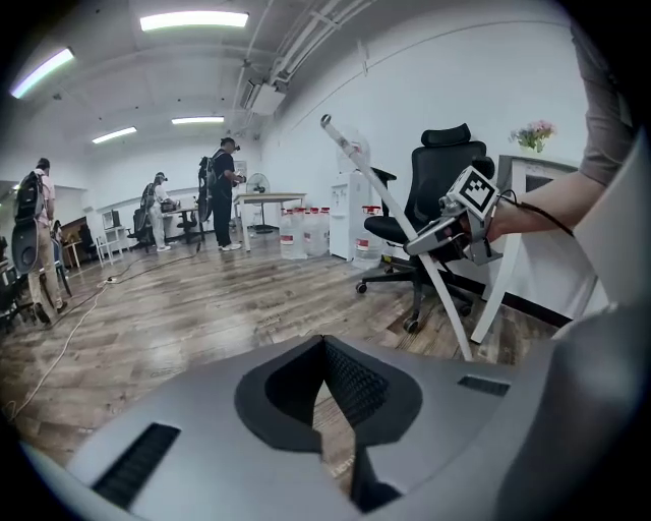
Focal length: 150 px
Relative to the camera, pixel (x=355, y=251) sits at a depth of 1.4 meters.
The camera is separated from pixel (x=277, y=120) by 3.0 meters.
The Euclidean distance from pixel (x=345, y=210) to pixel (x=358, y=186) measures 0.3 meters.
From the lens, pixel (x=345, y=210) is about 1.4 meters away.
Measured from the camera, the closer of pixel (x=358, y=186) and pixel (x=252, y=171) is pixel (x=358, y=186).
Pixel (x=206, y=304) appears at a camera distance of 0.8 meters.
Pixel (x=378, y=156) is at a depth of 1.3 meters.
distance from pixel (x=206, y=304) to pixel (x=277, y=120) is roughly 4.5 meters
